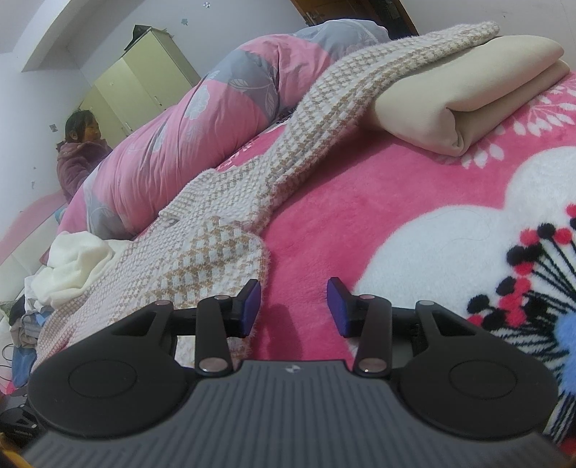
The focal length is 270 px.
The person seen at <80, 150> is further than the folded beige cloth seen at <469, 89> by how much?
a) 3.418 m
b) 0.831 m
c) 1.686 m
d) 0.410 m
b
In this picture, how far from the camera is the spot at pixel <405, 273>?
a) 0.013 m
b) 0.112 m
c) 0.055 m
d) 0.027 m
b
How far into the scene is the pink blanket seen at <415, 201>, counting from the camera?
a) 0.143 m
b) 0.081 m
a
What's the range from the camera to the spot at pixel <188, 23>?
a) 0.988 m
b) 3.588 m
c) 0.518 m
d) 1.883 m
d
depth of the spot at pixel <356, 12>
a) 1.173 m
b) 2.369 m
c) 3.366 m
d) 1.667 m
d
Range to the spot at pixel <451, 106>?
a) 0.063 m
b) 0.030 m
c) 0.014 m
d) 0.131 m
d
the depth at the spot at pixel <142, 120>?
a) 0.952 m
b) 4.561 m
c) 9.983 m
d) 2.084 m
d
